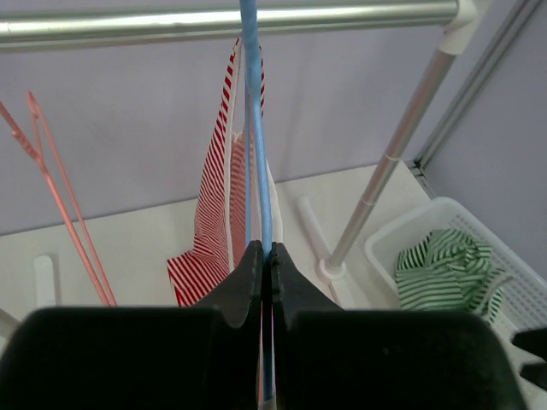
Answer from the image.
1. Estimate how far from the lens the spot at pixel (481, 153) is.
77 cm
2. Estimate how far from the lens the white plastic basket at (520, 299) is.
64 cm
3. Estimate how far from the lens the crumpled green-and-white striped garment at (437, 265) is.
59 cm
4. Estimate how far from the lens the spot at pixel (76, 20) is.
19 cm
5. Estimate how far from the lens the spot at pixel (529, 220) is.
70 cm
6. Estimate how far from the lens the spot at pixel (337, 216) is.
78 cm
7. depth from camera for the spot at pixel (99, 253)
66 cm
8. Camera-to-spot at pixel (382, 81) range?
66 cm
